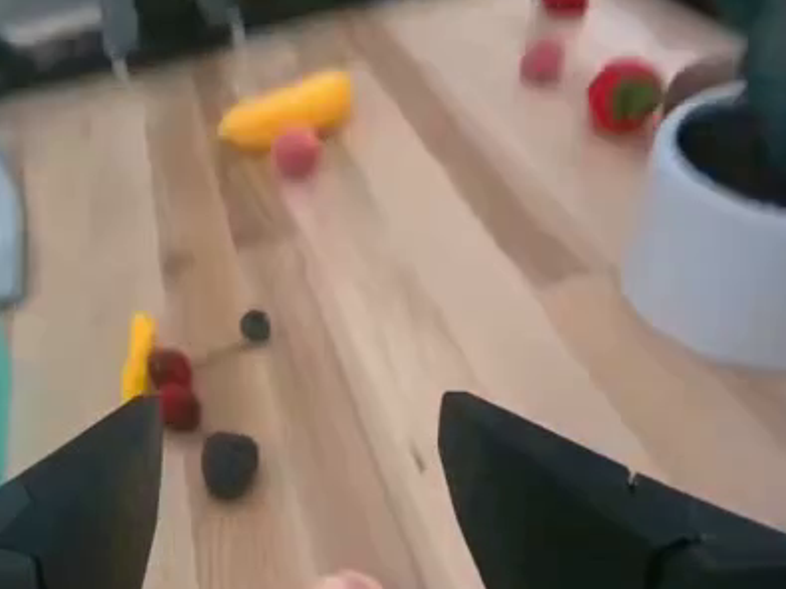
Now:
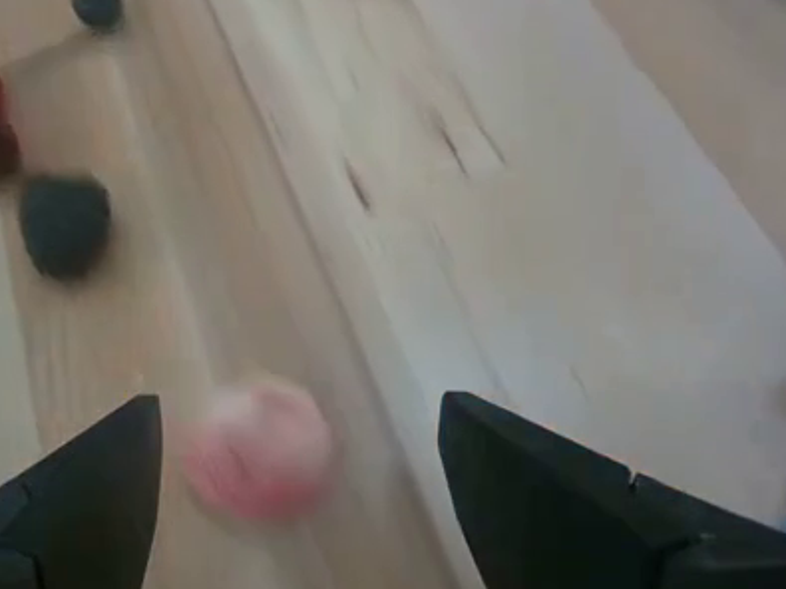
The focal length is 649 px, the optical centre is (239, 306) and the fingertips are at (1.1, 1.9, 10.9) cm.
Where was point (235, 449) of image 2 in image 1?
out of view
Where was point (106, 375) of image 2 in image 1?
[247, 568]
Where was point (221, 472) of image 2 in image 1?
out of view
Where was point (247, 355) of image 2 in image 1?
[340, 557]
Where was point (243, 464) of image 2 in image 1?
out of view
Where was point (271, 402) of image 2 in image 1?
[355, 586]
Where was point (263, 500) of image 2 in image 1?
out of view
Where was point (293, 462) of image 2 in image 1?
out of view
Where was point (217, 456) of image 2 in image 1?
out of view
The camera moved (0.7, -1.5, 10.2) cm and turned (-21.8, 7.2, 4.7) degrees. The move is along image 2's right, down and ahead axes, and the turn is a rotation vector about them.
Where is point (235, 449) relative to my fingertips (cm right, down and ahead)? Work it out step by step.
Match in image 1: out of view, so can't triangulate
Depth by eye: about 12.6 cm
Right of the camera = (x - centre x) * depth / focal length = (235 - 239) * 12.6 / 649 = -0.1 cm
Down from the camera = (y - centre y) * depth / focal length = (449 - 306) * 12.6 / 649 = 2.8 cm
From the fingertips = (right, down, depth) - fingertips = (-0.1, 2.8, 12.6) - (1.1, 1.9, 10.9) = (-1.2, 0.9, 1.7) cm
Between the fingers? maybe
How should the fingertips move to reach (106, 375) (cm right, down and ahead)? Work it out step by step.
Match in image 1: (247, 568)
Lens distortion: small
With the camera's turn undone = (247, 568) rotated by (21.8, -7.2, -4.7) degrees = (177, 310)
Shift in x = 177 - 106 = 71 px
Pixels from centre = 177 - 239 = -62 px
Depth = (focal length * move right - pixels from centre * move ahead) / shift = (649 * 0.7 - (-62) * 10.2) / 71 = (454.3 - (-632.4)) / 71 = 1086.7 / 71 = 15.3 cm
Right of the camera = (x - centre x) * depth / focal length = (106 - 239) * 15.3 / 649 = -3.1 cm
Down from the camera = (y - centre y) * depth / focal length = (375 - 306) * 15.3 / 649 = 1.6 cm
From the fingertips = (right, down, depth) - fingertips = (-3.1, 1.6, 15.3) - (1.1, 1.9, 10.9) = (-4.2, -0.3, 4.4) cm
Between the fingers? no
